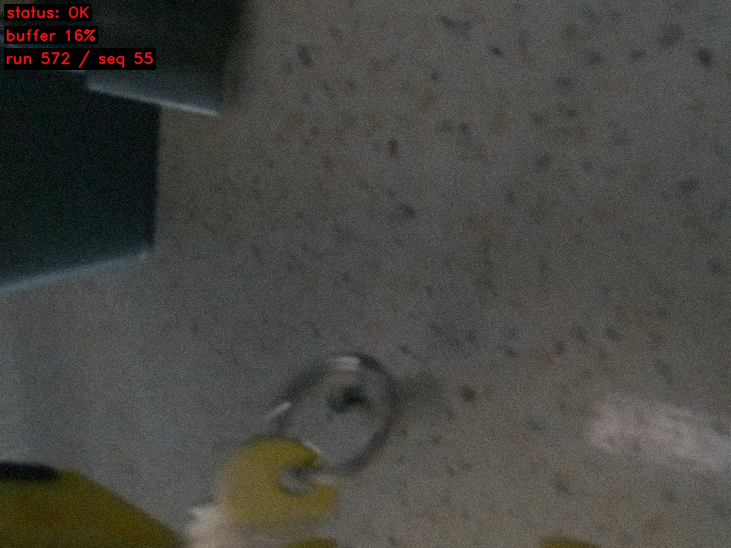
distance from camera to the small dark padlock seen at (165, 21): 6.0 inches
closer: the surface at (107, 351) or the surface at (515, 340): the surface at (515, 340)
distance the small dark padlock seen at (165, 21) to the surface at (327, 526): 5.0 inches
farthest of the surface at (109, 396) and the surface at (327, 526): the surface at (109, 396)
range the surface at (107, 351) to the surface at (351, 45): 7.1 inches
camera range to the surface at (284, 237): 6.7 inches
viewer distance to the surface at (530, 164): 4.5 inches
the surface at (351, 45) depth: 5.5 inches
